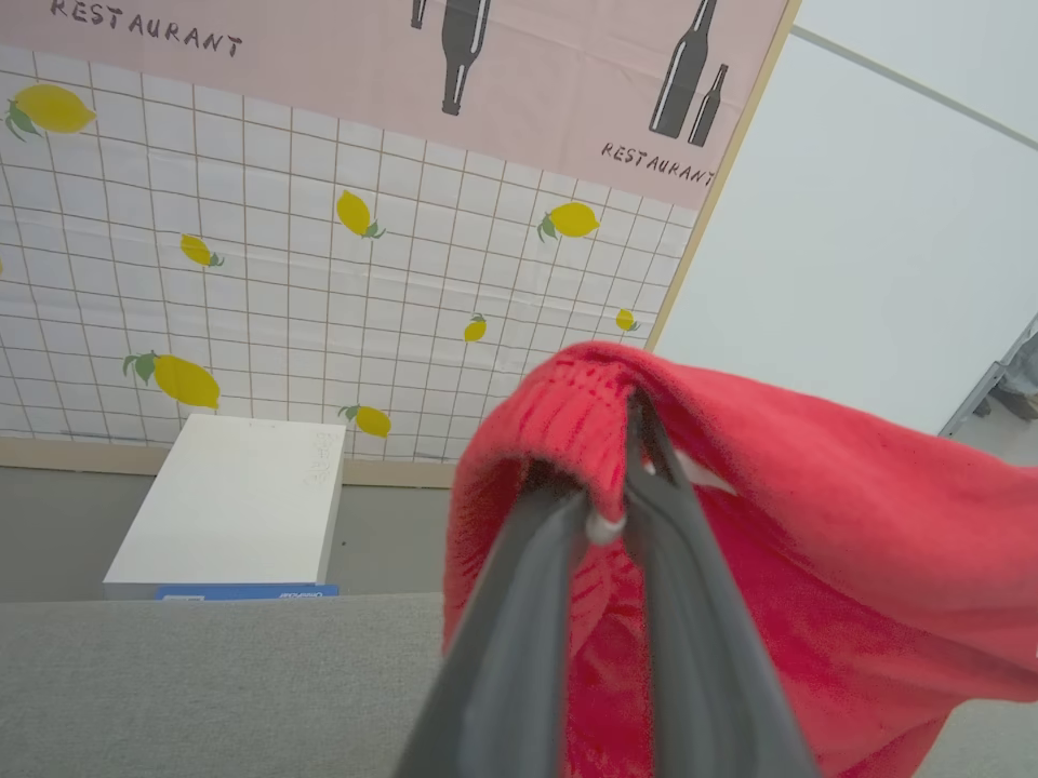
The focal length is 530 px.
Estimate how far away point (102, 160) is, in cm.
55.5
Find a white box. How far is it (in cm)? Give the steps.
Pixel: (233, 525)
Edge pixels: (142, 506), (334, 520)
Apparent size = √((334 - 142)² + (520 - 506)²) = 193 px
True size ≈ 22.8 cm
Distance = focal length × true size / apparent size = 530 × 22.8 / 193 = 62.6 cm
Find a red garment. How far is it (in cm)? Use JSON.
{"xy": [1001, 619], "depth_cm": 16.8}
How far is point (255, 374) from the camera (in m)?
0.75
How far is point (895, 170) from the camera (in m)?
1.00
